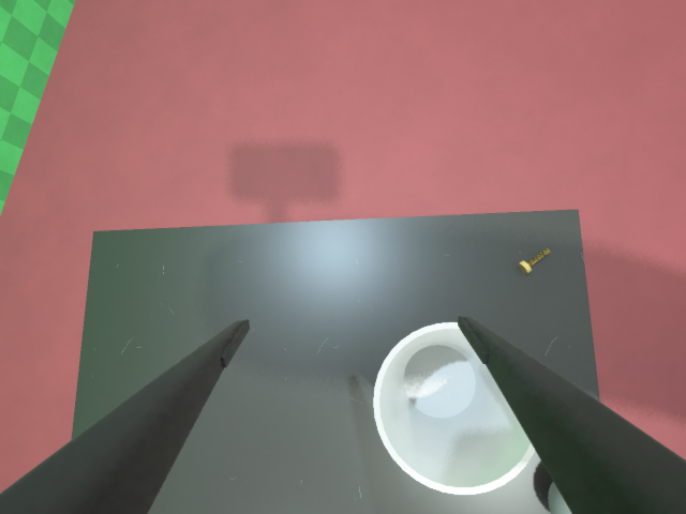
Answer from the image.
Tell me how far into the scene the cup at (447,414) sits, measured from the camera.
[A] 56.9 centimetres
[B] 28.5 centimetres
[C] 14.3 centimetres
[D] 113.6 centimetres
[B]
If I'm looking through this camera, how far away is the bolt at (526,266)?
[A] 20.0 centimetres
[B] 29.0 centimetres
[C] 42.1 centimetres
[B]
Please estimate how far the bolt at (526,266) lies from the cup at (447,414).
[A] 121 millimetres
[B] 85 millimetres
[A]
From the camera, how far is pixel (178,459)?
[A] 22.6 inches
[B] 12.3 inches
[B]
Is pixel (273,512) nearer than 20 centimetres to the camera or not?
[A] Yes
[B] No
[B]
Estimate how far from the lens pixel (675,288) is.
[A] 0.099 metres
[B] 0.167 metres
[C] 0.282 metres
[C]
